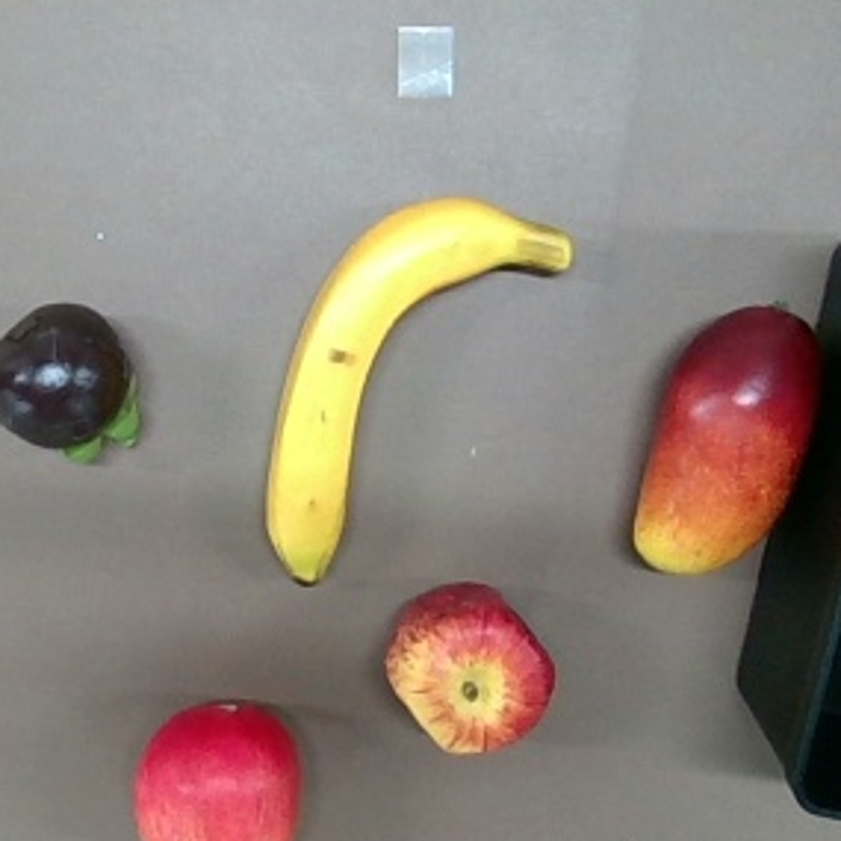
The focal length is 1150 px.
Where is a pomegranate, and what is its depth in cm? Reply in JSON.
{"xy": [216, 774], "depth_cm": 48.4}
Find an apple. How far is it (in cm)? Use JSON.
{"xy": [467, 662], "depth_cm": 48.0}
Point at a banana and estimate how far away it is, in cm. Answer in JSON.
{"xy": [435, 243], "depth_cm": 47.4}
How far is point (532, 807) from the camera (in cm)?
54.9
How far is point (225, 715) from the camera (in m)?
0.51
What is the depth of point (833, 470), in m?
0.46
